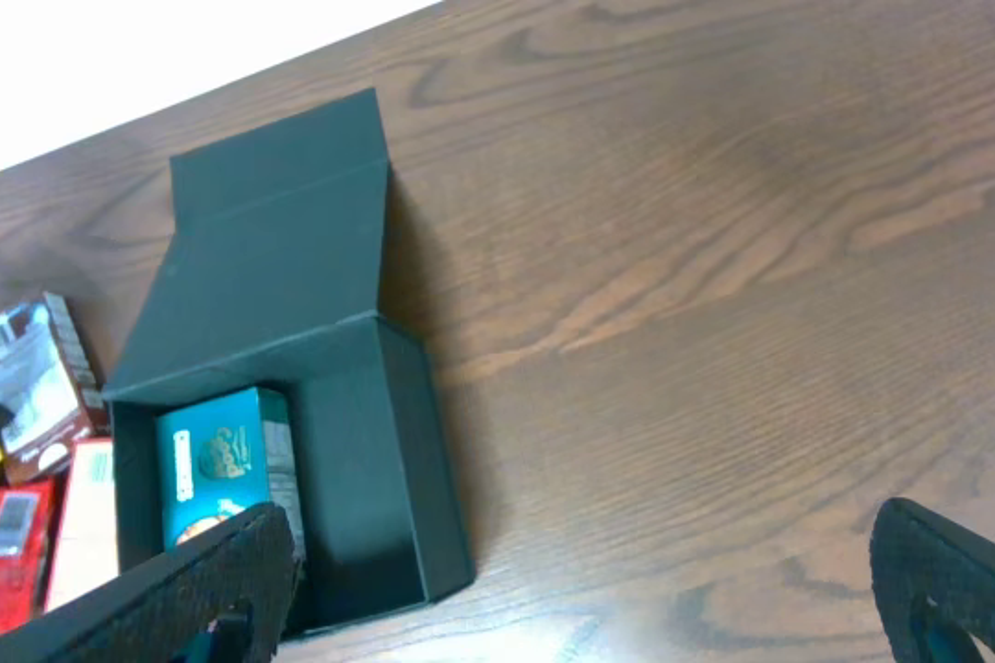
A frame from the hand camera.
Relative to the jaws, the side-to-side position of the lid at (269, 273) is 22 centimetres to the left.
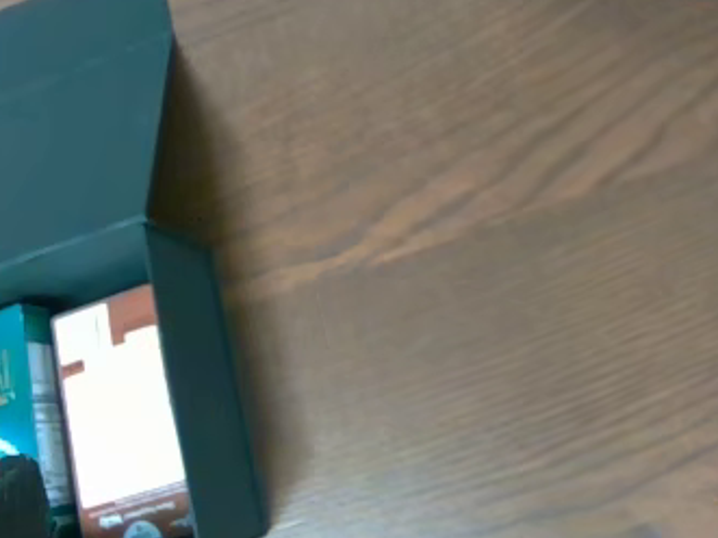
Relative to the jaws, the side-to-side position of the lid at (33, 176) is 22 centimetres to the left.
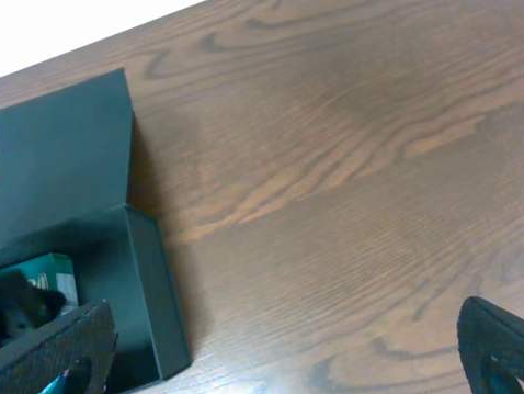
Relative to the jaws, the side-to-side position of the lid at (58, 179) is 27 centimetres to the left.
